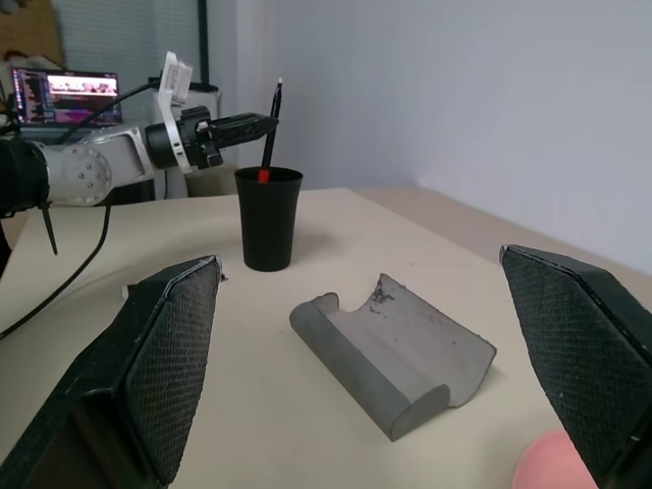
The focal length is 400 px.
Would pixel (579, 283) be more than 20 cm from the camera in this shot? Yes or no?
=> no
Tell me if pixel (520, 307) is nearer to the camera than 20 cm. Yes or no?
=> yes
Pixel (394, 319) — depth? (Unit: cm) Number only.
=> 41.3
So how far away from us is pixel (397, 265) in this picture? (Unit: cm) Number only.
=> 54.4
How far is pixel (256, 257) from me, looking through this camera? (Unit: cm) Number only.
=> 48.9
